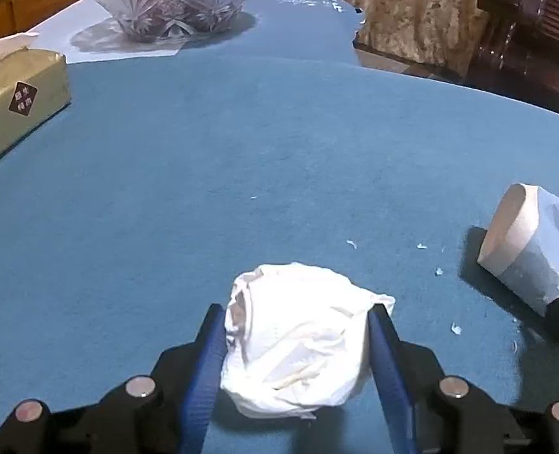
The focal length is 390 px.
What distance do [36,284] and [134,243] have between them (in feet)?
0.194

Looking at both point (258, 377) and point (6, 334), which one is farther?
point (6, 334)

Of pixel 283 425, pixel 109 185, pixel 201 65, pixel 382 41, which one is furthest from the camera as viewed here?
pixel 382 41

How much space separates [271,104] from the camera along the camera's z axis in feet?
0.991

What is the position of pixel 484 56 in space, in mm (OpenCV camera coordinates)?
(631, -531, 995)

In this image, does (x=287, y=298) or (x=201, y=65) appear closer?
(x=287, y=298)

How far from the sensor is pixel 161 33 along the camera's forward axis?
42.0 cm

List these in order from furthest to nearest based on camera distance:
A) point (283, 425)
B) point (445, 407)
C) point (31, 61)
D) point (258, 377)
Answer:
point (31, 61) > point (283, 425) > point (258, 377) > point (445, 407)

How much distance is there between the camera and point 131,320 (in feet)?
0.531

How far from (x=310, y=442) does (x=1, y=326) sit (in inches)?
6.02

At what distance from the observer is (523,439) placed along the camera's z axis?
0.059 m

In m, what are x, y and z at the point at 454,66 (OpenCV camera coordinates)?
(0.930, -0.863, 1.796)

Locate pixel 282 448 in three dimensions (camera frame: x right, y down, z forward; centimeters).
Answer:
(0.0, 8.2, 12.7)

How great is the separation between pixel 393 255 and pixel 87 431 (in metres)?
0.167

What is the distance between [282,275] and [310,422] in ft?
0.215

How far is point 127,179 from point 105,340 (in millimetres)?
113

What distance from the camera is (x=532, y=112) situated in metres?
0.323

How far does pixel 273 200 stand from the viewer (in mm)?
222

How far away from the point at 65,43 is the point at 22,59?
25.3cm

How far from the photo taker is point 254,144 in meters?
0.262

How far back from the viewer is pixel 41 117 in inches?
10.74

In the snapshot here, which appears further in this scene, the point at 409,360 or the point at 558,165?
the point at 558,165

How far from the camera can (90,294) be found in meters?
0.170
